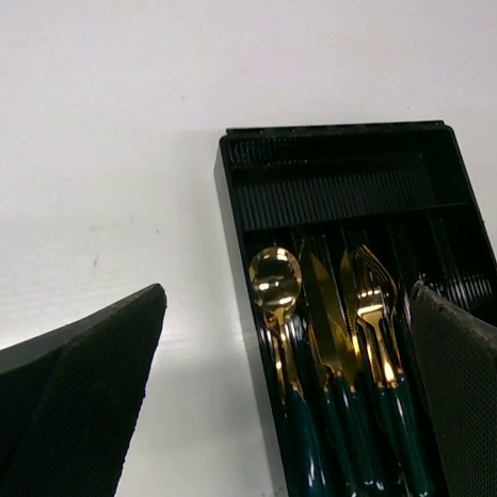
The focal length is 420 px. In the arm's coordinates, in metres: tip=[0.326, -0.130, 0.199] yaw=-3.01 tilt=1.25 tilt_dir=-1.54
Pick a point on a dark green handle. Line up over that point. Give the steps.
Dark green handle: at (371, 475)
Where the gripper would land: (218, 347)
Error right in the picture ≈ 0.115 m
Error up in the picture ≈ -0.088 m
Picture right, in the arm's axes = (cos(yaw), sin(yaw)) = (cos(-3.01), sin(-3.01)) = (-0.991, -0.131)
Picture up, in the arm's axes = (-sin(yaw), cos(yaw)) = (0.131, -0.991)
Move = error right × picture right + error up × picture up = 0.115 × (-0.991, -0.131) + (-0.088) × (0.131, -0.991) = (-0.125, 0.072) m
Goal = tip + move = (0.326, -0.130) + (-0.125, 0.072) = (0.201, -0.058) m
Distance to move = √((-0.125)² + 0.072²) = 0.144 m
Lined up before moving (within 0.02 m)? 0.144 ≥ 0.02, so no
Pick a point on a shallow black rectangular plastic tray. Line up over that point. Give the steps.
Shallow black rectangular plastic tray: at (385, 187)
Where the gripper would land: (218, 347)
Error right in the picture ≈ 0.145 m
Error up in the picture ≈ 0.154 m
Picture right, in the arm's axes = (cos(yaw), sin(yaw)) = (cos(-3.01), sin(-3.01)) = (-0.991, -0.131)
Picture up, in the arm's axes = (-sin(yaw), cos(yaw)) = (0.131, -0.991)
Move = error right × picture right + error up × picture up = 0.145 × (-0.991, -0.131) + 0.154 × (0.131, -0.991) = (-0.124, -0.172) m
Goal = tip + move = (0.326, -0.130) + (-0.124, -0.172) = (0.202, -0.302) m
Distance to move = √((-0.124)² + (-0.172)²) = 0.212 m
Lined up before moving (within 0.02 m)? 0.212 ≥ 0.02, so no
